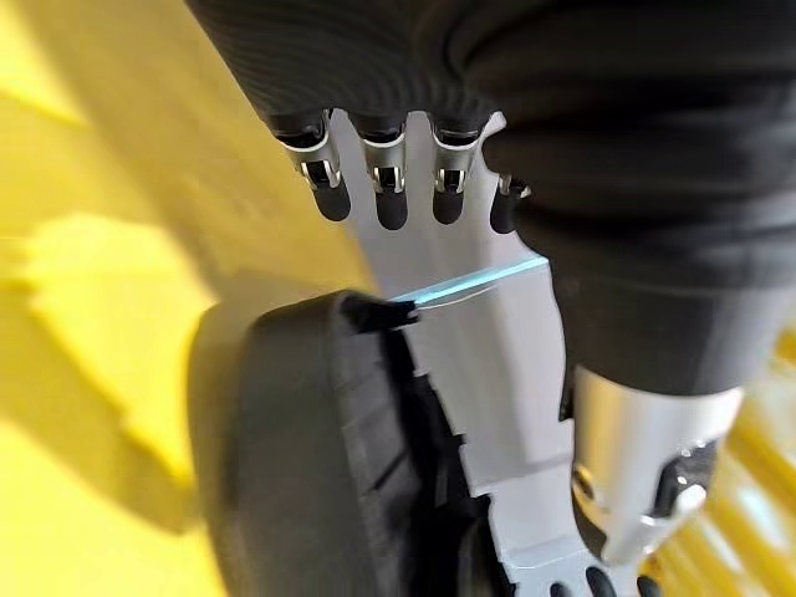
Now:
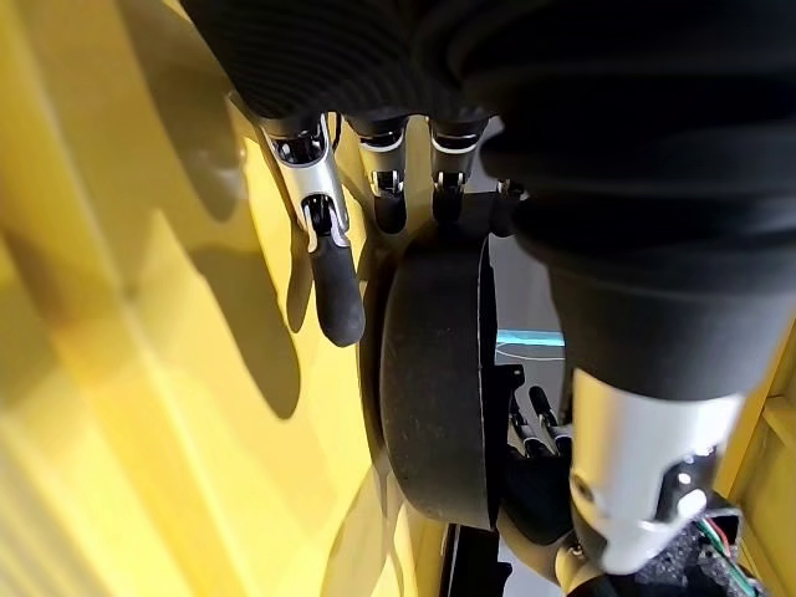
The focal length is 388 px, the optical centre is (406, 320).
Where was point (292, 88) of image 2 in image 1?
on the gripper
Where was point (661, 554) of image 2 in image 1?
hidden
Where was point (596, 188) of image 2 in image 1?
on the gripper
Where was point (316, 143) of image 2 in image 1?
on the gripper
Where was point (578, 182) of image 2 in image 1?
on the gripper
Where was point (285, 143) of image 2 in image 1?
on the gripper
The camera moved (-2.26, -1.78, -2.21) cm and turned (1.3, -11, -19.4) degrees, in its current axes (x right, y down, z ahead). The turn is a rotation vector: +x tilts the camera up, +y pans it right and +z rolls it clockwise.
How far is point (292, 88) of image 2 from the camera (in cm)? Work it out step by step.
Match in image 1: it moves with the camera, so can't triangulate
Estimated depth ≈ 7.8 cm
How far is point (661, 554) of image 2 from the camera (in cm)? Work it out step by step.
Match in image 1: hidden, so can't triangulate
Estimated depth ≈ 18.2 cm
